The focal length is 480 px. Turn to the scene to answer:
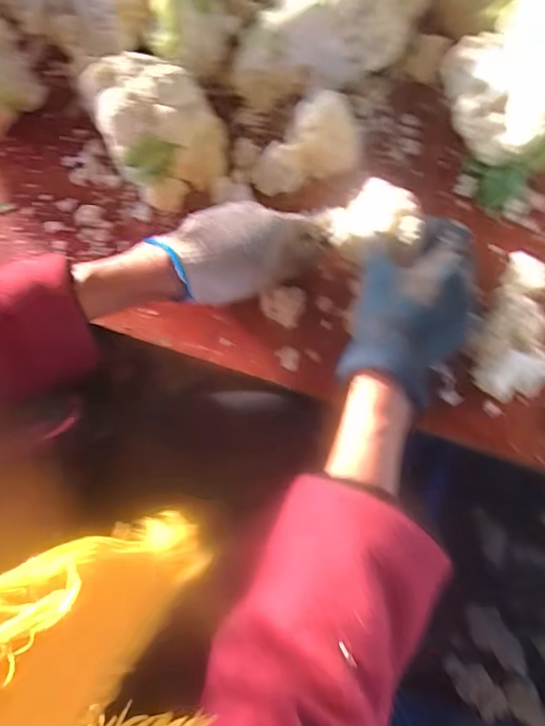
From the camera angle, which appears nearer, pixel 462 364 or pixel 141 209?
pixel 462 364

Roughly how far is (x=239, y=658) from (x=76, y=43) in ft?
1.86

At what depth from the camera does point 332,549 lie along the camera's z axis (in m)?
0.30

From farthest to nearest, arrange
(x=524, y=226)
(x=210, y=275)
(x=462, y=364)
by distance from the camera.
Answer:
(x=524, y=226)
(x=462, y=364)
(x=210, y=275)

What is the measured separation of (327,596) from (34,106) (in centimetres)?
52.4

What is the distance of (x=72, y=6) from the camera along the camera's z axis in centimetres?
47.4

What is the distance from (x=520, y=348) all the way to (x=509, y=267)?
84 mm

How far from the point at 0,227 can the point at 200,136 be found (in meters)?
0.21

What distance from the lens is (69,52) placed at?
49.6cm

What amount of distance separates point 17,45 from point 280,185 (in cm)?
32.2

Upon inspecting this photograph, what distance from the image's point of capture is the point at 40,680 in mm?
141

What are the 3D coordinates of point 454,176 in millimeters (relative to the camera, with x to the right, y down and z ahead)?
(176, -180, 468)

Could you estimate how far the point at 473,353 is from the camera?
39.8 centimetres

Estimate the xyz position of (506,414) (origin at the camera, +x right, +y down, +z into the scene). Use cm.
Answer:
(19.3, 4.2, 40.0)

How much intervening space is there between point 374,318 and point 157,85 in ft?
0.92

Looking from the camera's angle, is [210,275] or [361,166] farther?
[361,166]

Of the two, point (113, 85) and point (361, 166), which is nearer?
point (113, 85)

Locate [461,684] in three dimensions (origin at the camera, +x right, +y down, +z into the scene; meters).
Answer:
(0.245, 0.416, 0.627)

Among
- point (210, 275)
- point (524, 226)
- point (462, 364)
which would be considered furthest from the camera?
point (524, 226)

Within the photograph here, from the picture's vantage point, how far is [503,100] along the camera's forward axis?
0.43 m

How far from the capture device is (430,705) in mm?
631

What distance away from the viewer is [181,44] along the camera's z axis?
0.45 metres

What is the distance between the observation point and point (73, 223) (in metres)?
0.46
